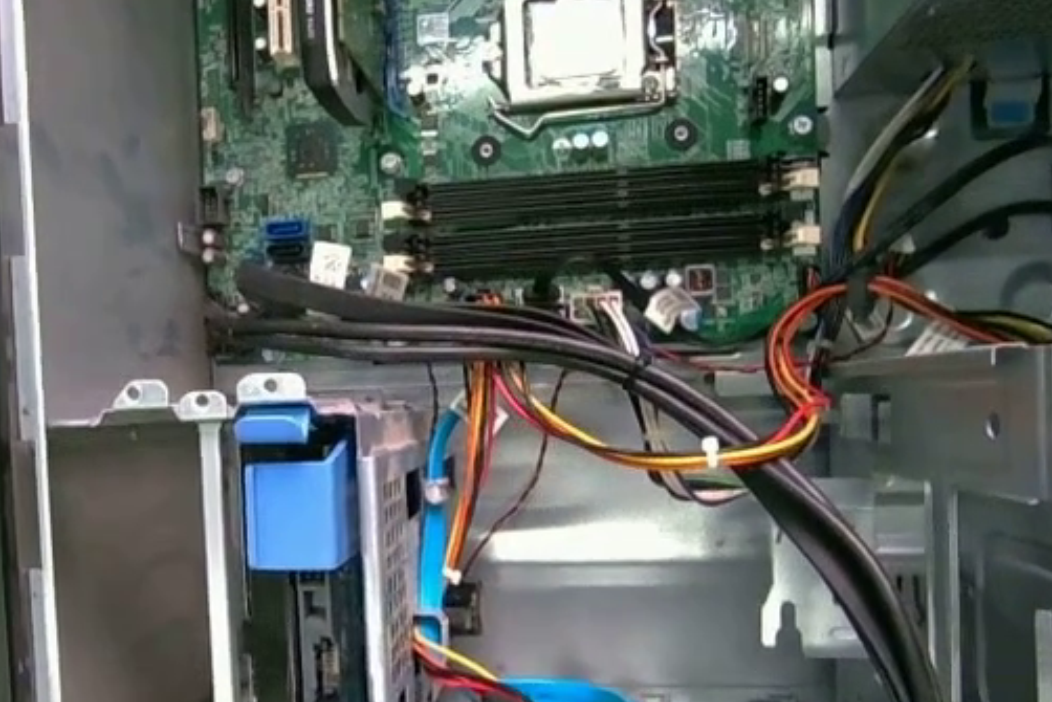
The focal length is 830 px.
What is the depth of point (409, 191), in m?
0.319
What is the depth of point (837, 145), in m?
0.318
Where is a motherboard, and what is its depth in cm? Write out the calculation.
Pixel: (550, 114)
Edge pixels: (202, 132), (818, 132)
Apparent size = 818 - 202 = 616 px
True size: about 24.4 cm
Depth = focal length * true size / apparent size = 830 * 24.4 / 616 = 32.9 cm
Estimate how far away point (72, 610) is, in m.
0.247
